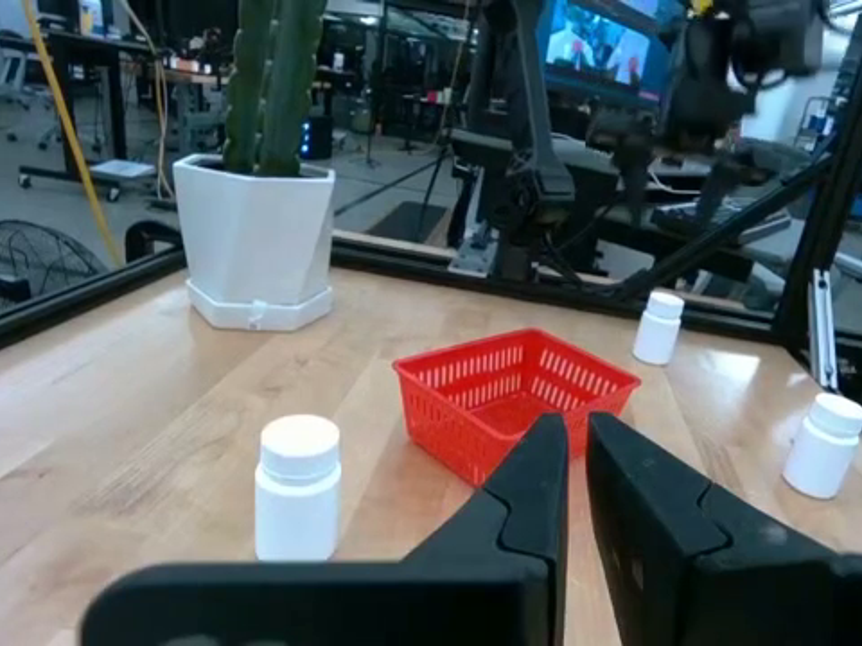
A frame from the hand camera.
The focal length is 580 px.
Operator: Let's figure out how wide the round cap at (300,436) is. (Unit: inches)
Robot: about 1.4in
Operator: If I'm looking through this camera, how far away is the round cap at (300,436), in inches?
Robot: about 10.9in
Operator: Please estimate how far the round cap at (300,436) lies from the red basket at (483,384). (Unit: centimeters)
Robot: about 20.5cm
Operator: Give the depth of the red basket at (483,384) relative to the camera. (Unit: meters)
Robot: about 0.468m
